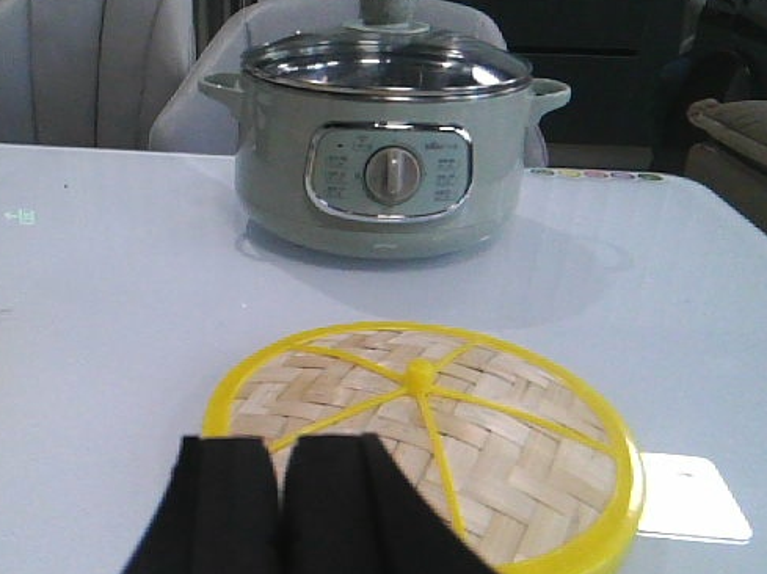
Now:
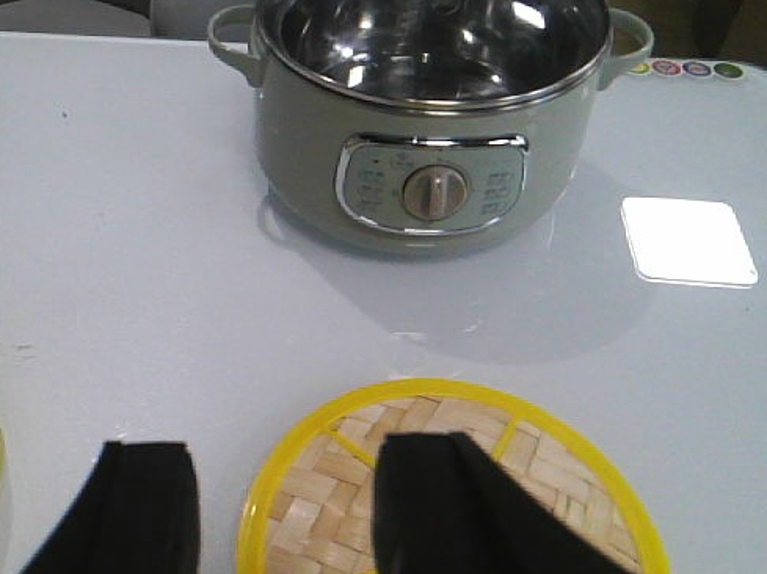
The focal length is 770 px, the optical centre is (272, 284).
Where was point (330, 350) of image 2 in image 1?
[300, 319]
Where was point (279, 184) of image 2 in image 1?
[256, 204]
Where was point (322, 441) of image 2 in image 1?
[289, 353]
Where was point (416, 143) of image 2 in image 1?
[375, 127]
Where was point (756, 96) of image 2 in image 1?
[679, 190]
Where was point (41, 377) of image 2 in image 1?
[20, 329]
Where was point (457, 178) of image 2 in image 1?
[411, 159]
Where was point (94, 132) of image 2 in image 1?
[91, 197]
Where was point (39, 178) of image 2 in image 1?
[37, 220]
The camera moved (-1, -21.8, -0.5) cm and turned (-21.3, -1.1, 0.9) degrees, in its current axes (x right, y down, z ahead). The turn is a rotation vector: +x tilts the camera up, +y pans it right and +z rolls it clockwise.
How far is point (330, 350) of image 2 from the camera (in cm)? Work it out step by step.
Match in image 1: (300, 319)
Lens distortion: small
Without the rotation = (300, 319) rotated by (21.3, 1.1, -0.9) degrees = (315, 23)
Disparity in y = 23 - 350 = -327 px
Pixels from centre = 23 - 284 = -261 px
Depth = (focal length * move down - pixels from centre * move ahead) / disparity = (770 * (-21.8) - (-261) * (-0.5)) / (-327) = (-16786 - 130.5) / (-327) = -16916.5 / (-327) = 51.7 cm
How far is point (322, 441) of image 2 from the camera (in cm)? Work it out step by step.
Match in image 1: (289, 353)
Lens distortion: small
Without the rotation = (289, 353) rotated by (21.3, 1.1, -0.9) degrees = (304, 60)
Disparity in y = 60 - 441 = -381 px
Pixels from centre = 60 - 284 = -224 px
Depth = (focal length * move down - pixels from centre * move ahead) / disparity = (770 * (-21.8) - (-224) * (-0.5)) / (-381) = (-16786 - 112) / (-381) = -16898 / (-381) = 44.4 cm
